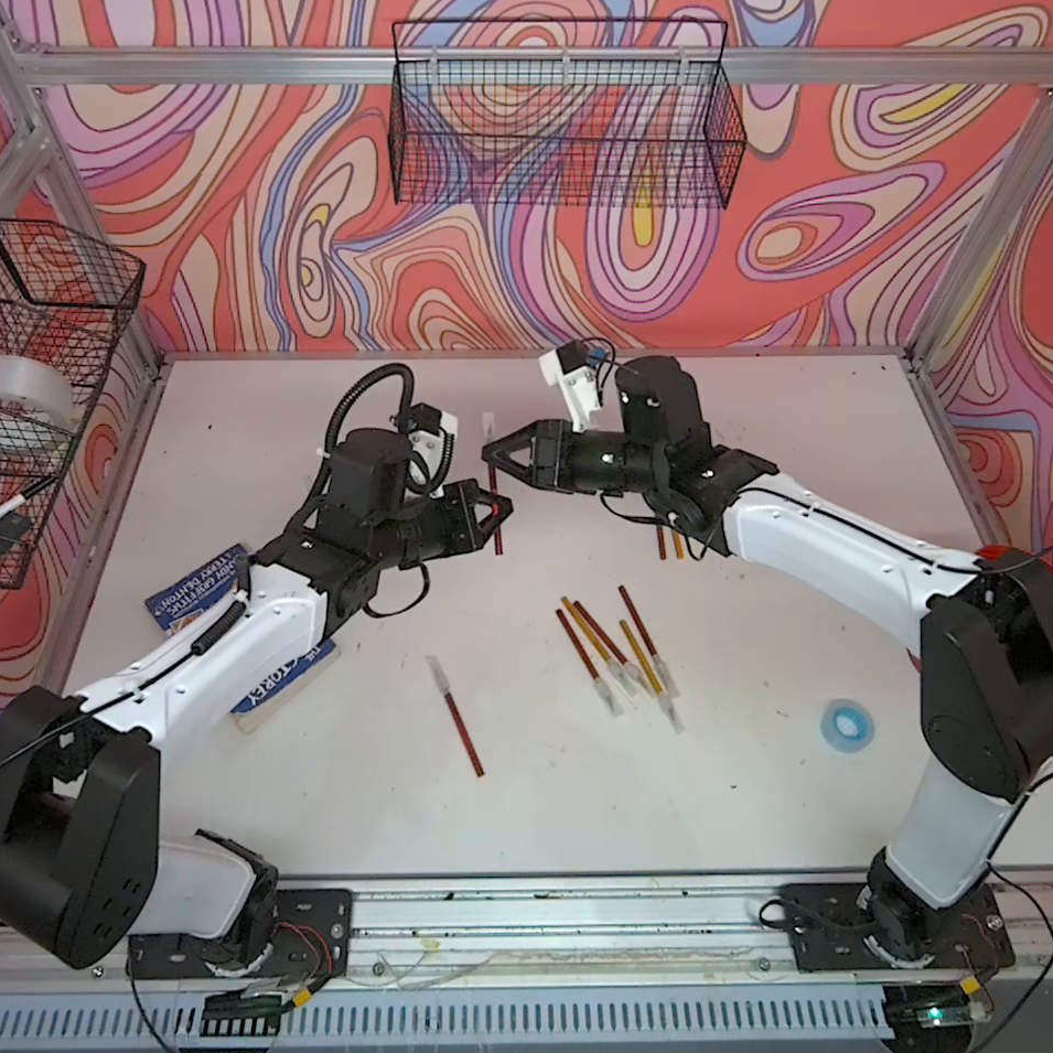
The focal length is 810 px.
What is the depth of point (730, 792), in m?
0.836
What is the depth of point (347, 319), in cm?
121.8
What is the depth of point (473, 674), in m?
0.906
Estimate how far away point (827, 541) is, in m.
0.568
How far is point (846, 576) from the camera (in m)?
0.553
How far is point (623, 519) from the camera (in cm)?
74.8
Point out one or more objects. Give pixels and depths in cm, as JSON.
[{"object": "red knife", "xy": [665, 674], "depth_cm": 90.6}, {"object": "blue tape roll", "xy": [842, 720], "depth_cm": 87.0}, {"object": "yellow knife centre group", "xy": [566, 601], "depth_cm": 96.6}]
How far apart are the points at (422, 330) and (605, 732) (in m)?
0.643
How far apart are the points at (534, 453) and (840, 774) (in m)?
0.479
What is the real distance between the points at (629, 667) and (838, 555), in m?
0.410
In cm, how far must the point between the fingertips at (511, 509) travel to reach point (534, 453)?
8.4
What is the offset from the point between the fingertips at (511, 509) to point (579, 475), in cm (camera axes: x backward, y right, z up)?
7.6, 6.3, 3.9
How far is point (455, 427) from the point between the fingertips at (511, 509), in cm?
10.8
